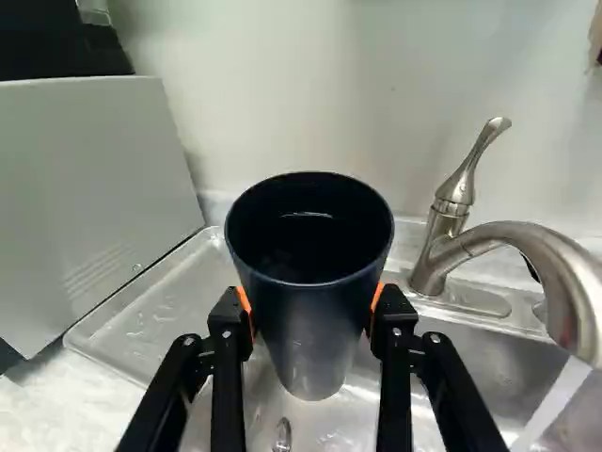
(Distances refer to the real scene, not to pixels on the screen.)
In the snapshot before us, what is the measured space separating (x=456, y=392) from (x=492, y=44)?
41.4 cm

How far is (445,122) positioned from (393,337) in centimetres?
36.6

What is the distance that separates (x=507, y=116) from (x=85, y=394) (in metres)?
0.680

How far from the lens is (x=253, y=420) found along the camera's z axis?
1.286ft

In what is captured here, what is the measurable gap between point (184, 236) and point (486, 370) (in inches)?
23.96

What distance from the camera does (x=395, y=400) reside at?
3.58 inches

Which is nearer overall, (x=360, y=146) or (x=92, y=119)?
(x=92, y=119)

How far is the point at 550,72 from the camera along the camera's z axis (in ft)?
0.928

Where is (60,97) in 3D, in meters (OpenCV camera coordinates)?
(-0.297, -0.164, 0.257)

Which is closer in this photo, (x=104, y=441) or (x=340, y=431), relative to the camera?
(x=104, y=441)

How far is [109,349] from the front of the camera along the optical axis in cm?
30.7

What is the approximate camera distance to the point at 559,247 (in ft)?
0.527

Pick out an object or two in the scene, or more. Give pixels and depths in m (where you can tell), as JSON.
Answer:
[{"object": "faucet", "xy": [527, 243], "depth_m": 0.178}, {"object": "dark blue cup", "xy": [316, 330]}, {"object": "clear tray", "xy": [142, 326]}]

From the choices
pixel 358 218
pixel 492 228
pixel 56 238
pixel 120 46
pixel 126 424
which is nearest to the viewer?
pixel 358 218

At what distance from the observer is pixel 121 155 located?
0.337m

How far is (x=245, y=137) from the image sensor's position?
1.514ft

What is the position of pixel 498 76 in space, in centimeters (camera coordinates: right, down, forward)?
(26.1, -21.9, 30.3)

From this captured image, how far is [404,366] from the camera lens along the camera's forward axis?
4.14 inches
